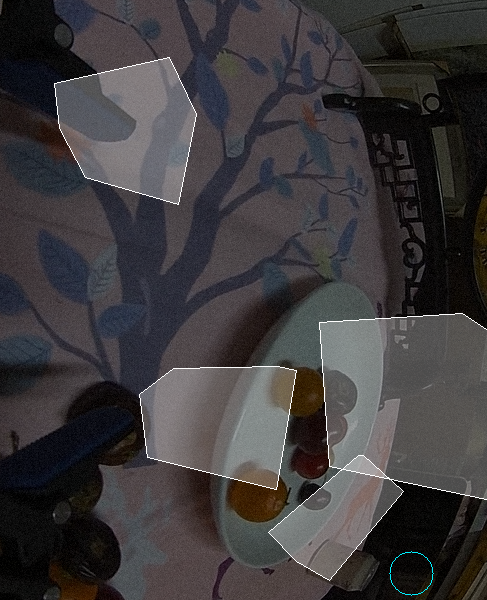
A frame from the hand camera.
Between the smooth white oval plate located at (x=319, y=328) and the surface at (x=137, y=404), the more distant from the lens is the smooth white oval plate located at (x=319, y=328).
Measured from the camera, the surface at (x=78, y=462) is 3.1 inches away.
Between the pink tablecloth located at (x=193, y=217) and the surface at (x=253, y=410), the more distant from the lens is the surface at (x=253, y=410).
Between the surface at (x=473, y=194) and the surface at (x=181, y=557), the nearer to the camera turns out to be the surface at (x=181, y=557).
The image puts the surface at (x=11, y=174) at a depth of 4.4 inches.
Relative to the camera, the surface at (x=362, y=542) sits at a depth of 21.8 inches.
